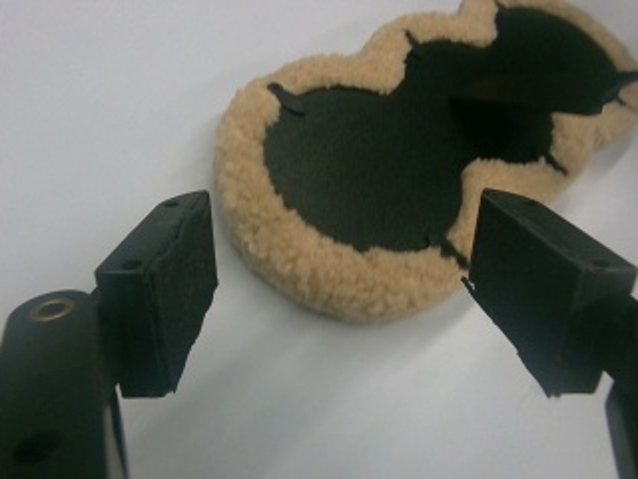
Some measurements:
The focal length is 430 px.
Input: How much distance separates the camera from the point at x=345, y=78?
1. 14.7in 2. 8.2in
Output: 2
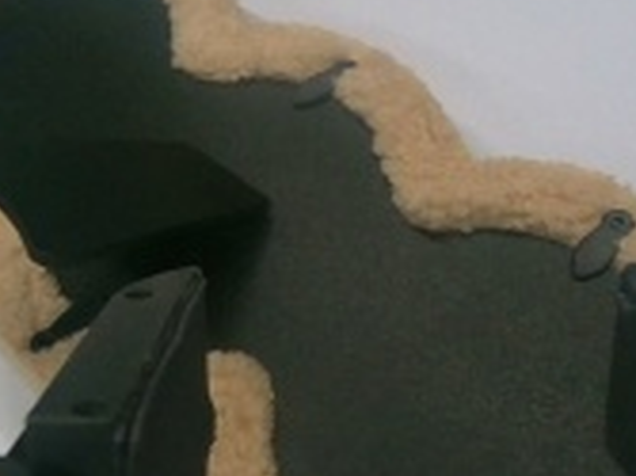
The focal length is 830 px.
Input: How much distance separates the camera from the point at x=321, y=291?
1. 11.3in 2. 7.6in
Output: 2
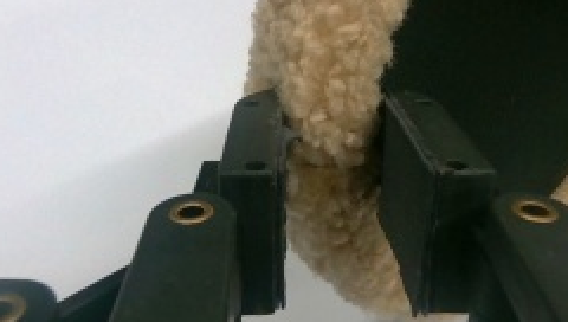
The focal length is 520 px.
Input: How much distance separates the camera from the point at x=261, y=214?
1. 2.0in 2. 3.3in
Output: 2
